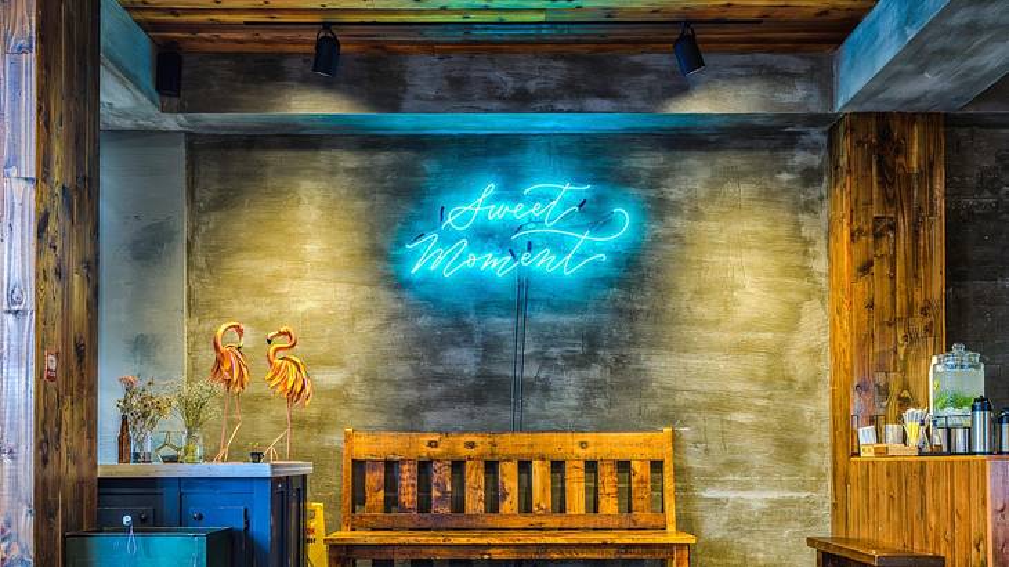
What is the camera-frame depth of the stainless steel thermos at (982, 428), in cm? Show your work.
Edges: (983, 395), (982, 454)
Real size across the view ~ 27.2 cm
Apparent size = sqrt((983 - 982)**2 + (454 - 395)**2) = 59 px
Focal length ~ 1330 px
Depth = focal length * real size / apparent size = 1330 * 27.2 / 59 = 613.2 cm
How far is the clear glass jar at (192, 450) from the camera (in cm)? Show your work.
Edges: (194, 433), (194, 463)
Real size across the view ~ 14.1 cm
Apparent size = 463 - 433 = 30 px
Depth = focal length * real size / apparent size = 1330 * 14.1 / 30 = 625.1 cm
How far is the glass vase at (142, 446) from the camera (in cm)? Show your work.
Edges: (147, 432), (147, 463)
Real size across the view ~ 14.3 cm
Apparent size = 463 - 432 = 31 px
Depth = focal length * real size / apparent size = 1330 * 14.3 / 31 = 613.5 cm
